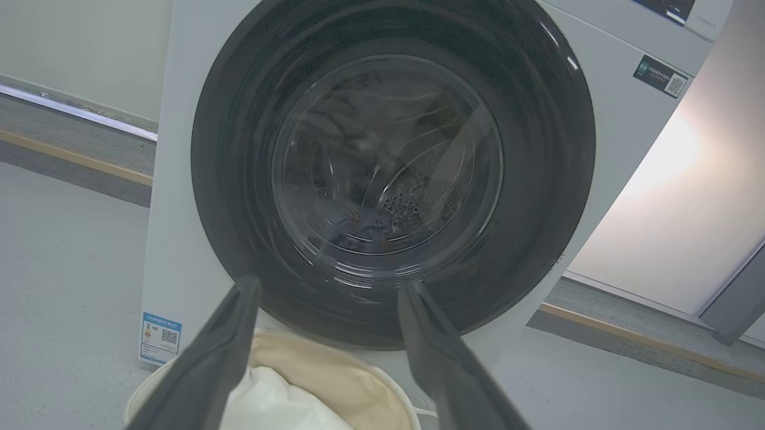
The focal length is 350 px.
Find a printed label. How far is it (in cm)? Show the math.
Location: (159, 347)
Endpoints: (141, 336), (179, 341)
Size in pixels = √((179 − 141)² + (341 − 336)²) = 38 px
Physical size ≈ 7.1 cm
Distance from the camera = focal length × physical size ÷ size in pixels = 350 × 7.1 ÷ 38 = 65.4 cm
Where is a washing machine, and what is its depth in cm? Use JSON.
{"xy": [407, 138], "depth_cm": 46.6}
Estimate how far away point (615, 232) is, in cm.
154.9
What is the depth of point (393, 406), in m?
0.54
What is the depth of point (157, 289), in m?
0.57
